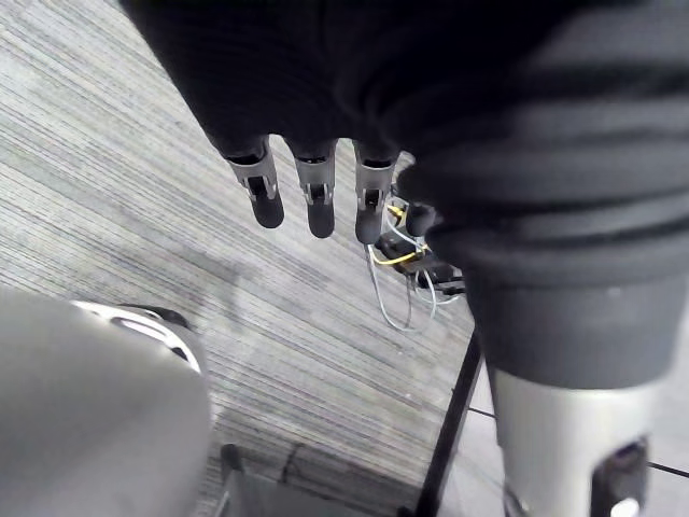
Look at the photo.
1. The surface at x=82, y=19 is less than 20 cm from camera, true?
No
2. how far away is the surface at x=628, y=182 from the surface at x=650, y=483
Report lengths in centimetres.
About 59.3 cm
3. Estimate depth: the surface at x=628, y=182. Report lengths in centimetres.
About 4.2 cm
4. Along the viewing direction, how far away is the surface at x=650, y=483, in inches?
About 16.4 in
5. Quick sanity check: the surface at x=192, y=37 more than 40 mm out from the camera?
Yes
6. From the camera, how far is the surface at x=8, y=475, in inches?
About 3.7 in
